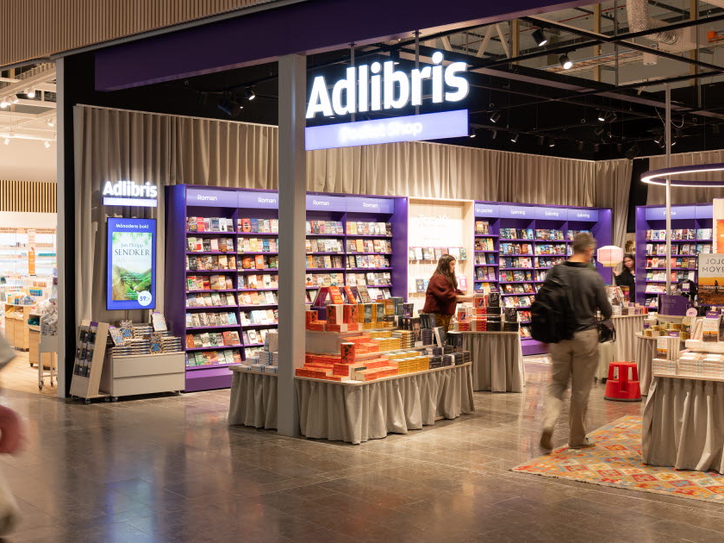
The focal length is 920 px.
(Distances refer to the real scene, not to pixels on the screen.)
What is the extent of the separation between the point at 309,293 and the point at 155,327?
7.88 feet

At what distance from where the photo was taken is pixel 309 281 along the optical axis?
1170 cm

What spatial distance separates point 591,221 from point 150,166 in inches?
358

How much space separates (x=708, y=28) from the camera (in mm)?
14500

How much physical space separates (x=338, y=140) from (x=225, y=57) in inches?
59.9

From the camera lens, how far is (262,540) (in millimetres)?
4700

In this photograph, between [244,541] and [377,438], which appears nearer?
[244,541]

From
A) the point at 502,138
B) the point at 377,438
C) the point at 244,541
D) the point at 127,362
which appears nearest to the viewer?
the point at 244,541

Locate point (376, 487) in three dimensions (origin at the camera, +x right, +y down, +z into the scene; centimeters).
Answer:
(9, 139, 589)

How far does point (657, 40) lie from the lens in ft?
38.3

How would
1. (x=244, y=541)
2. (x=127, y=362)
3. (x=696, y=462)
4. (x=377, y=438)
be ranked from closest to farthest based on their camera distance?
(x=244, y=541), (x=696, y=462), (x=377, y=438), (x=127, y=362)

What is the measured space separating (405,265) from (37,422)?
611 centimetres

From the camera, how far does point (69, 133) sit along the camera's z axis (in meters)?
9.73

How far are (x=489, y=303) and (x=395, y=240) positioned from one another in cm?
300

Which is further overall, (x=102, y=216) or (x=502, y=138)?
(x=502, y=138)

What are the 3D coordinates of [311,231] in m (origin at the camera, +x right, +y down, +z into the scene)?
(-0.66, -0.52, 11.83)

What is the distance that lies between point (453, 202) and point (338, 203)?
2.60 m

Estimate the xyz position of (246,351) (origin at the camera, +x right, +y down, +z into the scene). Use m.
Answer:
(-1.39, 0.96, 10.98)

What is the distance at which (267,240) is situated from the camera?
11.3 m

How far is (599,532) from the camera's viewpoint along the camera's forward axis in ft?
16.2

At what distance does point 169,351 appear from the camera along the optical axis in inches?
390

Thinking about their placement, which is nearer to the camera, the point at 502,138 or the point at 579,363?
the point at 579,363

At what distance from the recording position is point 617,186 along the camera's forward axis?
54.0 feet
